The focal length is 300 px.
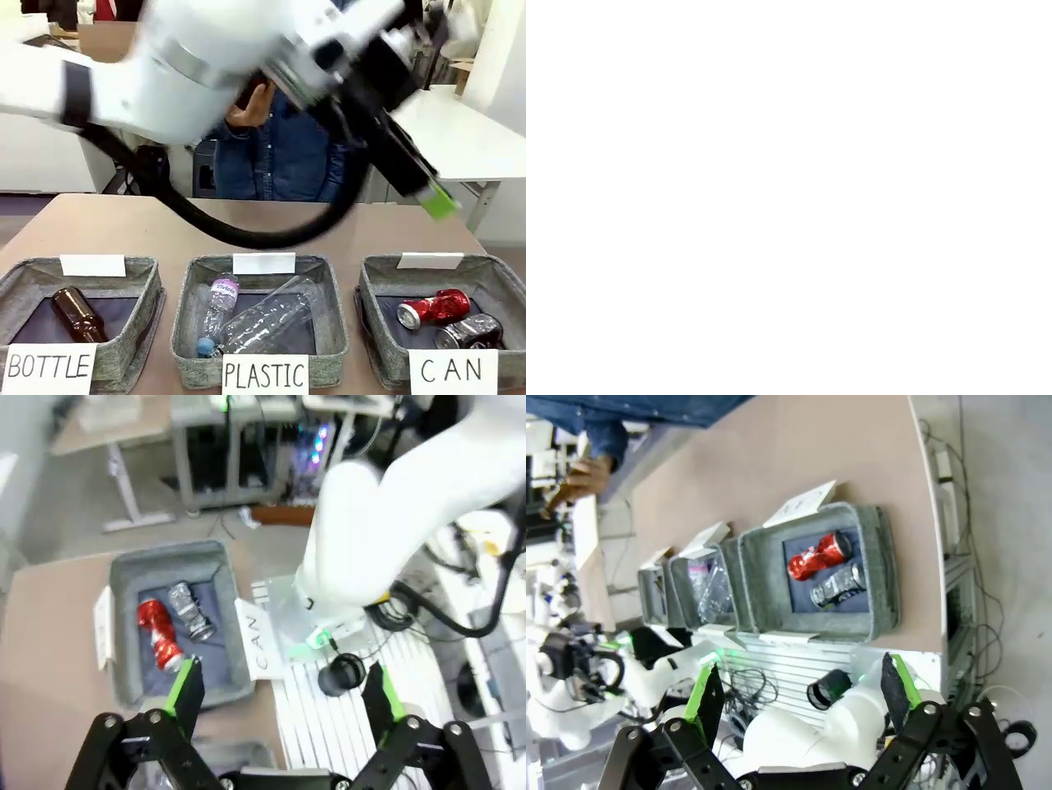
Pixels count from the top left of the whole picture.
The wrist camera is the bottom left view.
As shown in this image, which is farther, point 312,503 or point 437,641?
point 312,503

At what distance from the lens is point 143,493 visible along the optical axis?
73.23 inches

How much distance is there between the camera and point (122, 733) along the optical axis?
86mm

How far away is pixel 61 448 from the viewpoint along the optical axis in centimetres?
111.1

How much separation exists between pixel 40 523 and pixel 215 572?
1898 millimetres

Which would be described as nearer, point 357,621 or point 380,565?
point 380,565

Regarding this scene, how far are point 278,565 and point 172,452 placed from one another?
132.8cm

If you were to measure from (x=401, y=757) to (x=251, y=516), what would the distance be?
1797 mm

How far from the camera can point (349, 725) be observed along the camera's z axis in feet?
2.089

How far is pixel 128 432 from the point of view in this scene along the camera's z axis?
118.5 centimetres

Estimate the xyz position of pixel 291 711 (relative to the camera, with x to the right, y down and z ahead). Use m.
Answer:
(0.065, 0.264, 0.648)

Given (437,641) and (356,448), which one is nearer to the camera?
(437,641)

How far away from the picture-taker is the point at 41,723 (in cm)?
43.4

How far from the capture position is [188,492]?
1.589 meters

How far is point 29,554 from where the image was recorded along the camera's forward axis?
1.543m

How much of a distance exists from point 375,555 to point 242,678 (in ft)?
0.973

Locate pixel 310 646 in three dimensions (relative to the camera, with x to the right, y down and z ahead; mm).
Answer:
(116, 122, 708)
